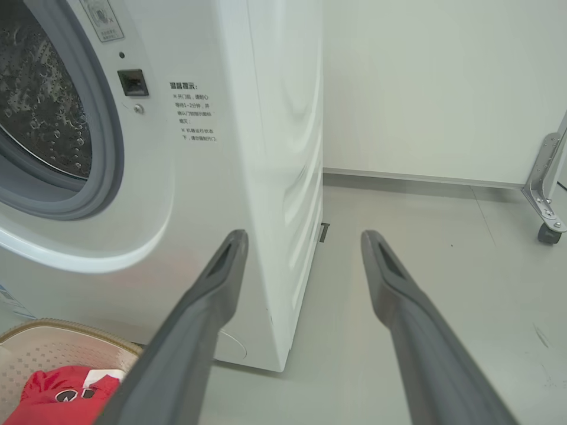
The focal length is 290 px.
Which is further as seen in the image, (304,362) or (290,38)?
(304,362)

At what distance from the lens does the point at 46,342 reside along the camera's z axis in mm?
452

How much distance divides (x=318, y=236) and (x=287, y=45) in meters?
0.502

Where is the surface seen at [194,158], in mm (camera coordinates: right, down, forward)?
(-79, -47, 257)

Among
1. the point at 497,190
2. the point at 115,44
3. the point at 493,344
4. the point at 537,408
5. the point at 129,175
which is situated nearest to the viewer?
the point at 115,44

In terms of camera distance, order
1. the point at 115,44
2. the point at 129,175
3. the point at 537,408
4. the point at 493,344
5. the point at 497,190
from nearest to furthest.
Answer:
the point at 115,44 < the point at 129,175 < the point at 537,408 < the point at 493,344 < the point at 497,190

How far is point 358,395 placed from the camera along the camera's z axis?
45.3cm

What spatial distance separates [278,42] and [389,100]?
557 millimetres

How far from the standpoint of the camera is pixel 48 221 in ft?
1.295

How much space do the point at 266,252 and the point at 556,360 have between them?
0.573 meters

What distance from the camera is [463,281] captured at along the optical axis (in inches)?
24.88

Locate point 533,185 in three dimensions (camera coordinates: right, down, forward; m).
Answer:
(0.706, -0.078, 0.793)

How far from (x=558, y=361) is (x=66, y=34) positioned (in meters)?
0.815

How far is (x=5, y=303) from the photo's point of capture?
568 mm

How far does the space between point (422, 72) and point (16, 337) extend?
0.967 metres

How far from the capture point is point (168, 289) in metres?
0.387

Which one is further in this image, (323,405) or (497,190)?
(497,190)

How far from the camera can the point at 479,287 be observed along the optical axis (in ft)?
2.027

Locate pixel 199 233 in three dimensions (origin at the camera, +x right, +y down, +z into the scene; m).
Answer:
(-0.091, 0.022, 0.308)

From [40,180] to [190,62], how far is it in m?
0.362

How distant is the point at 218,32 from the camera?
200 mm

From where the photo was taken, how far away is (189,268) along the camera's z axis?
34.9 cm

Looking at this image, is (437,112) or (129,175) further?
(437,112)
